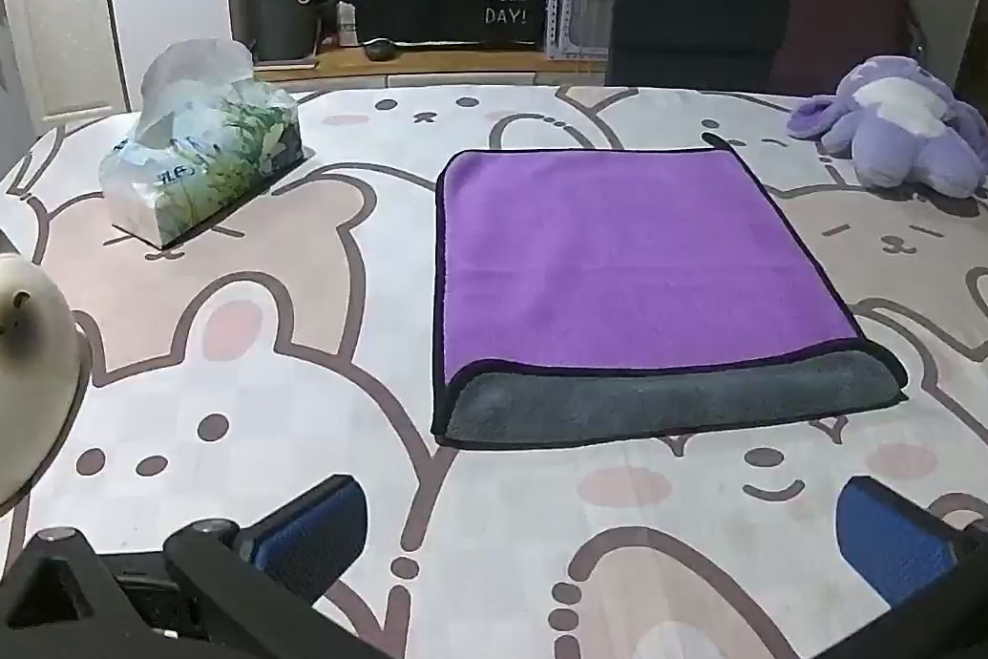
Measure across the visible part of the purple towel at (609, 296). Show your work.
Actual span: about 29.5 cm
Endpoints: (437, 299), (835, 294)
Span in the image = sqrt((835 - 437)^2 + (299 - 294)^2) = 398 px
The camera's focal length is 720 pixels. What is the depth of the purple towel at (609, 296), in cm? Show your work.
Depth = focal length * actual span / span in the image = 720 * 29.5 / 398 = 53.4 cm
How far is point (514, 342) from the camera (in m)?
0.45
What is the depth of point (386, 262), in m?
0.51
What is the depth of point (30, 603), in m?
0.07
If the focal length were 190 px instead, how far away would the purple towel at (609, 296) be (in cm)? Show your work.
Depth = focal length * actual span / span in the image = 190 * 29.5 / 398 = 14.1 cm
